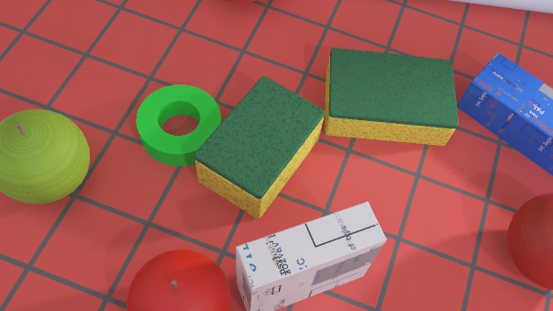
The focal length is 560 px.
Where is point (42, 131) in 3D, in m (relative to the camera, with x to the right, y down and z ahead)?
(-0.152, -0.015, 0.375)

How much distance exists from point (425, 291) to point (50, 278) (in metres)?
0.262

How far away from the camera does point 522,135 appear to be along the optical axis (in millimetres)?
445

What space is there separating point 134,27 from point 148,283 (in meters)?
0.256

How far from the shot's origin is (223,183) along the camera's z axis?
400 mm

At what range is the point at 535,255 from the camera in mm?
365

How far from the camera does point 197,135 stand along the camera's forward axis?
0.428 meters

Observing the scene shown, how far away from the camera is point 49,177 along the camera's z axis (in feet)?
1.225

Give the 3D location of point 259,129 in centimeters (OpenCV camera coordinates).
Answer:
(-1.2, -1.9, 40.7)

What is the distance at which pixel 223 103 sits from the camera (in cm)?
46.7

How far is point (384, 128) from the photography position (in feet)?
1.445

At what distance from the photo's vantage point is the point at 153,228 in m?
0.409

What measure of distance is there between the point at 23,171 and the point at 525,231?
1.102 feet

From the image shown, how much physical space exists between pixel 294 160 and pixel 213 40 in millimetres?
151

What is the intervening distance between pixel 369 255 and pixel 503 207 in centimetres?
14.9

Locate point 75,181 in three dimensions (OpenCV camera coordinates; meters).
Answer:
(-0.138, 0.018, 0.391)

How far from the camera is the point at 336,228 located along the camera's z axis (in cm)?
33.5
